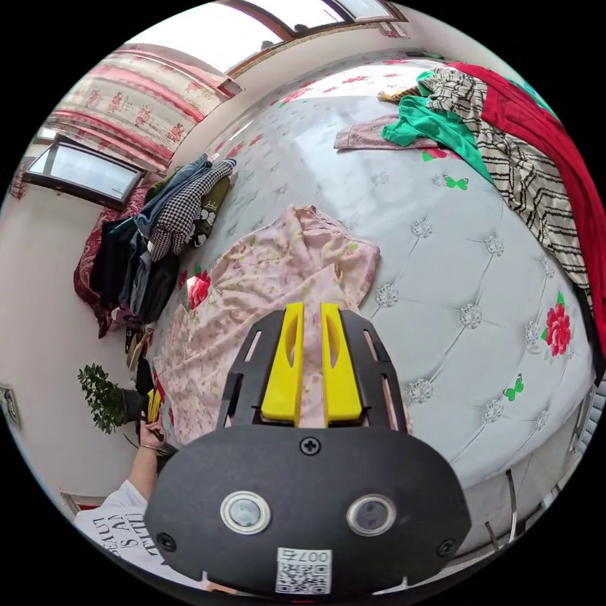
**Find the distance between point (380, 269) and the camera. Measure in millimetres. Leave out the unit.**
245

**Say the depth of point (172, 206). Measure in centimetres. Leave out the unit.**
39.7

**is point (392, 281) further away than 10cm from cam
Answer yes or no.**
yes

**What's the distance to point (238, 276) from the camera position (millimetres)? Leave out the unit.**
406

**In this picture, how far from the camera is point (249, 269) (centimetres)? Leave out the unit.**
39.0

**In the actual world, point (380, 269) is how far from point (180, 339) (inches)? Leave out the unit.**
25.0

